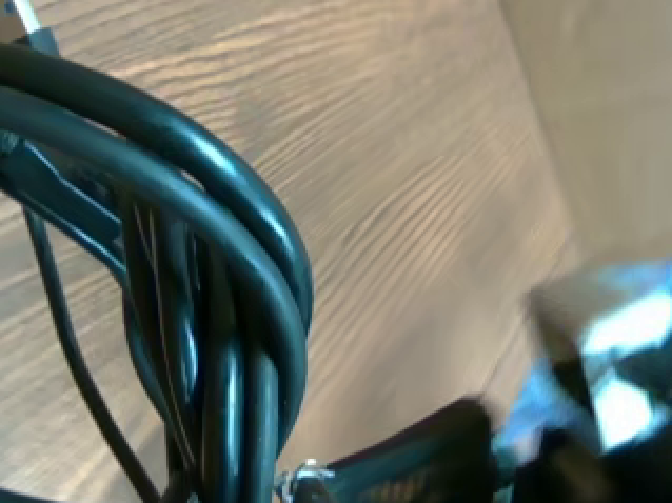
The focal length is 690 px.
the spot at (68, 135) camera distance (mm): 80
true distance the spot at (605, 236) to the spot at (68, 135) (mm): 935
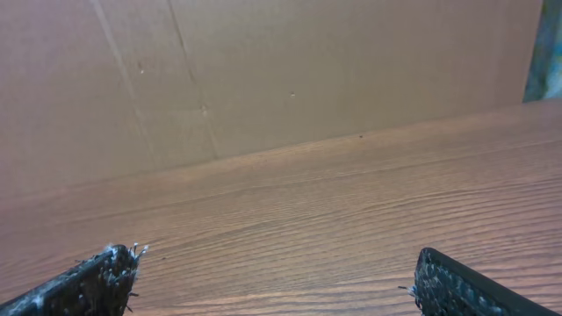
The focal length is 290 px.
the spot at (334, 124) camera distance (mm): 622
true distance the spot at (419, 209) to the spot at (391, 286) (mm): 130
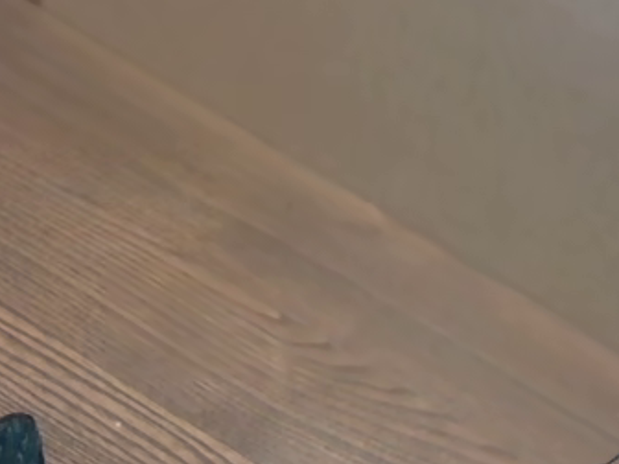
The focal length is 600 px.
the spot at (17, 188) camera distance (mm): 401
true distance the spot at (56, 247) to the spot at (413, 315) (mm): 271
